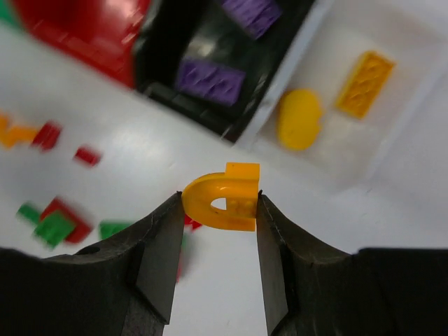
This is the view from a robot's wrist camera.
How wide is the orange plate located at [364, 83] from the gripper's point of view? -> Around 3.5cm, I'd say.
What's the depth to the black bin located at [169, 42]? -> Roughly 26.6cm.
